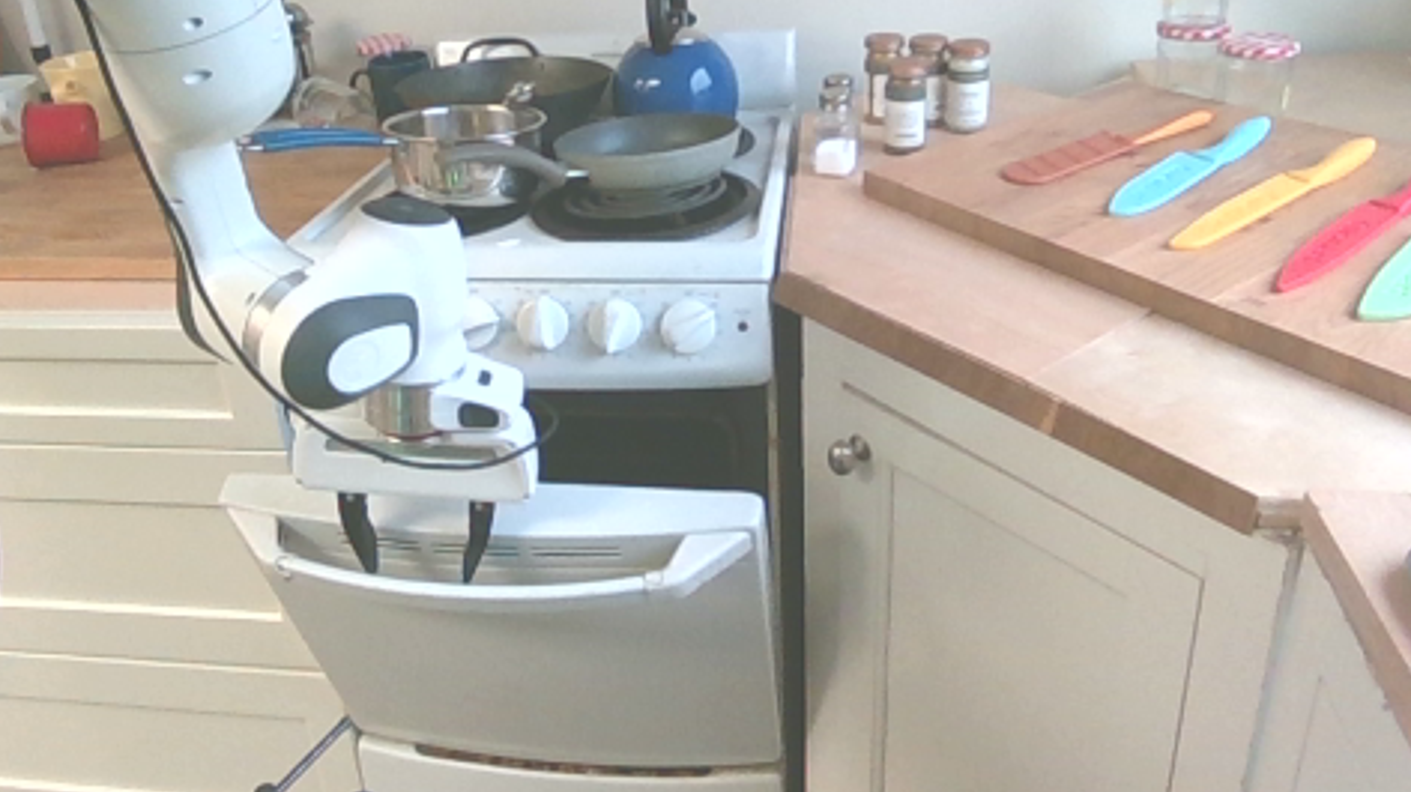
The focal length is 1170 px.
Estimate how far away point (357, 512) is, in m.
0.980
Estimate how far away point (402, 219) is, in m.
0.848
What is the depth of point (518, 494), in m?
0.955
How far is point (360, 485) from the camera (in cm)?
96.1
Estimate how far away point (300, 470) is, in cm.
95.7
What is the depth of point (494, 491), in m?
0.955
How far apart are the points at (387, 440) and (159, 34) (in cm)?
41.3
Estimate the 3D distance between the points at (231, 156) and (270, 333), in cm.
13.0
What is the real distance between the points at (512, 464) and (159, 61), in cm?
43.9
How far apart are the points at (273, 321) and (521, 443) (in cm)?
22.9
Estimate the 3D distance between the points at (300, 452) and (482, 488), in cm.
15.1
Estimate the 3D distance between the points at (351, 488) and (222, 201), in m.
0.278
